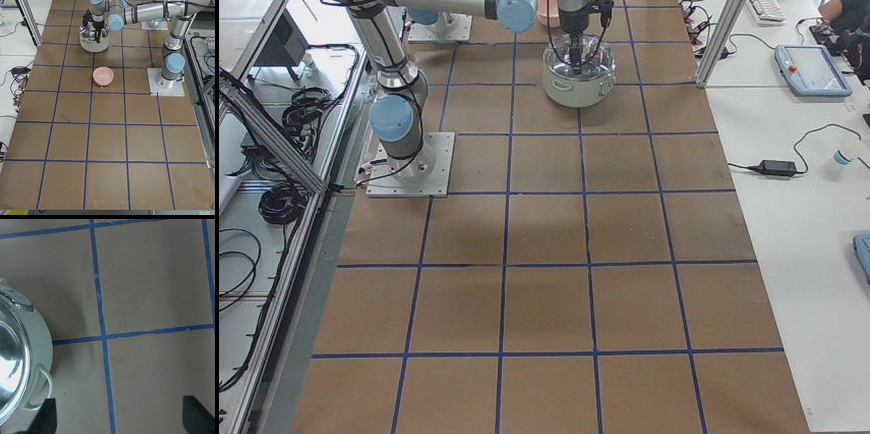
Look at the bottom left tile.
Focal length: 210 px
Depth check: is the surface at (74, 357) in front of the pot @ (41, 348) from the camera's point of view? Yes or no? No
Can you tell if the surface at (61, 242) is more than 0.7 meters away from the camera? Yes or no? No
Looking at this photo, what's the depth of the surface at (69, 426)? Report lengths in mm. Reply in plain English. The surface at (69, 426) is at a depth of 436 millimeters.
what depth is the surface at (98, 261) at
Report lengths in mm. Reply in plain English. The surface at (98, 261) appears at a camera distance of 433 millimeters.
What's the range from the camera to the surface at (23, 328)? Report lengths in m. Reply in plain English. In this image, the depth of the surface at (23, 328) is roughly 0.307 meters.
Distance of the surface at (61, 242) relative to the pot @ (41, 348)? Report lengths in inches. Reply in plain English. In the real scene, the pot @ (41, 348) and the surface at (61, 242) are separated by 9.1 inches, point to point.
